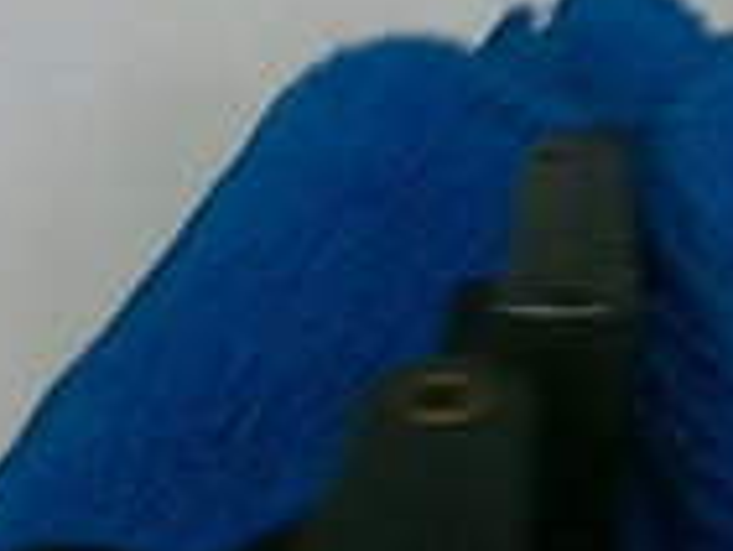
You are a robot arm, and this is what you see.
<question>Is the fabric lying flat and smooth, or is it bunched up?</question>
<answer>Bunched up</answer>
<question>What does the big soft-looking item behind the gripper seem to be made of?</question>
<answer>It seems to be made of a ribbed or knitted fabric.</answer>
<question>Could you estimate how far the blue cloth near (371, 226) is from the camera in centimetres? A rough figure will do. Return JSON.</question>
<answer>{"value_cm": 10}</answer>
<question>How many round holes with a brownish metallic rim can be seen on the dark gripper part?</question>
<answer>One</answer>
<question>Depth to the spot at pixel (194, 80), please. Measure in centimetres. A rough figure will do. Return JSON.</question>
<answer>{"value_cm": 16}</answer>
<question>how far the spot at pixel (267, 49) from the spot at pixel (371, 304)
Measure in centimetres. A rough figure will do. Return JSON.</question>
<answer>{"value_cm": 7}</answer>
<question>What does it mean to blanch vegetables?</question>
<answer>Boil briefly, then cool in ice water</answer>
